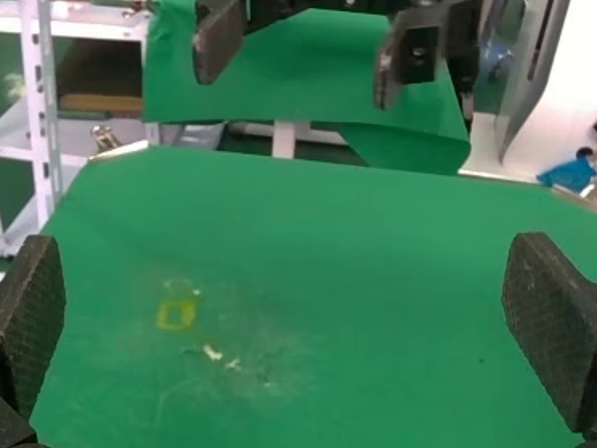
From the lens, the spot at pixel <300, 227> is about 71.9 cm away.
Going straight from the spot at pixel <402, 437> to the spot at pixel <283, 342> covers 12.5 cm.
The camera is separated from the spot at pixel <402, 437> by 55.7 cm.
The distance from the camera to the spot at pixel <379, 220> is 73.7 cm.
